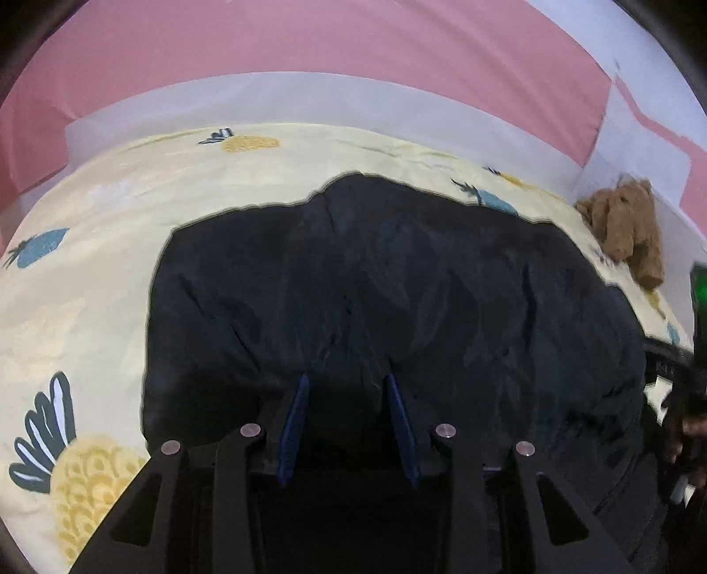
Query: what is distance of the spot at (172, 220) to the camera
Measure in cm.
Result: 24.6 centimetres or so.
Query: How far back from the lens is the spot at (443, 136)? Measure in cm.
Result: The camera is 58.1 centimetres from the spot at (443, 136).
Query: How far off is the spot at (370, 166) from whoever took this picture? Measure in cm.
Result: It's 45.1 centimetres away.
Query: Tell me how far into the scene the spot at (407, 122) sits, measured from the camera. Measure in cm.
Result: 54.8 centimetres or so.
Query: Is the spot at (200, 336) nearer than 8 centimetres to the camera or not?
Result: No
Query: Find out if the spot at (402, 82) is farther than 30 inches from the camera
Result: No
